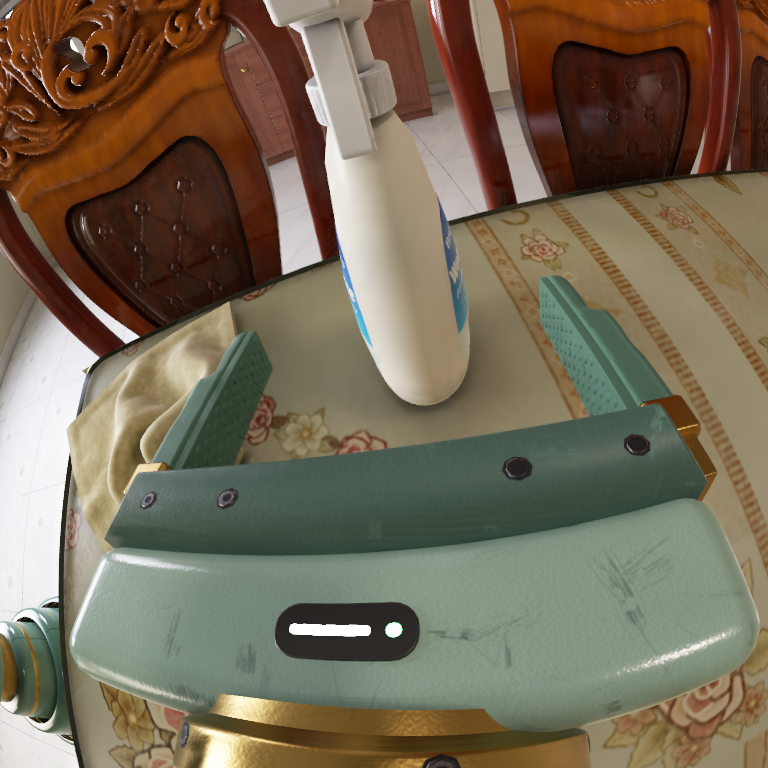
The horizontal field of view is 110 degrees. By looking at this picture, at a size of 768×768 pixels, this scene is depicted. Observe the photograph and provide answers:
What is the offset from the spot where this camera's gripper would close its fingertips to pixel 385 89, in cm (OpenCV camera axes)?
(-0.4, -9.2, -2.5)

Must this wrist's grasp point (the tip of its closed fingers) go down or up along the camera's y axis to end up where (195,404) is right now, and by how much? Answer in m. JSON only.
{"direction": "down", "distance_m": 0.030}

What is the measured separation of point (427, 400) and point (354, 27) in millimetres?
216

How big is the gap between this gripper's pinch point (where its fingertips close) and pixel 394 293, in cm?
3.9

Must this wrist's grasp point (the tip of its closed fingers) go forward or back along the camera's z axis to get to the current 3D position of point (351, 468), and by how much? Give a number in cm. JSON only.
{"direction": "back", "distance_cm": 8.4}

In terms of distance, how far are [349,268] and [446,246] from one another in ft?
0.16

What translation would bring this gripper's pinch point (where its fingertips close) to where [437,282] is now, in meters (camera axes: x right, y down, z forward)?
(0.021, -0.026, 0.037)

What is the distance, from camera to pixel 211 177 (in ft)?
1.17

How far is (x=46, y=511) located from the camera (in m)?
1.29

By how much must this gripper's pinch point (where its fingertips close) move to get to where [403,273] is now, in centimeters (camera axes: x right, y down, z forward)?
(0.4, -2.7, 2.6)

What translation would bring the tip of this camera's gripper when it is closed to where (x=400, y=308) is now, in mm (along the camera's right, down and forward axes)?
(3, -14, 39)

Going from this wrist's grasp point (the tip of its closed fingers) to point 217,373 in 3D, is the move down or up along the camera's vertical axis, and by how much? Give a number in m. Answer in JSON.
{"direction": "down", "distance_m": 0.019}

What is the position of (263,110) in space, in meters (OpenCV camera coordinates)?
(-0.723, -1.640, 1.929)

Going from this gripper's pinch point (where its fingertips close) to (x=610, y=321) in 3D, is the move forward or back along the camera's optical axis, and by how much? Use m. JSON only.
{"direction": "back", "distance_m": 0.048}

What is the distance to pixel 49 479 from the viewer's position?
1376mm

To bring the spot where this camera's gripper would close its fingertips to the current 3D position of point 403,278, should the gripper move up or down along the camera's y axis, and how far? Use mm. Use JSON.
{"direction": "up", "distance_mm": 25}

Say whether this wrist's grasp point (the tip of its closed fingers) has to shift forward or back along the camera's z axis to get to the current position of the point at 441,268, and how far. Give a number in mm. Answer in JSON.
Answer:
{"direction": "forward", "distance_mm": 36}

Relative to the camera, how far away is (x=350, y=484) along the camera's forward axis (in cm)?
6.4

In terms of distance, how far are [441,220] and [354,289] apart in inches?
2.21

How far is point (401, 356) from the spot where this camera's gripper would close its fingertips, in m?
0.07
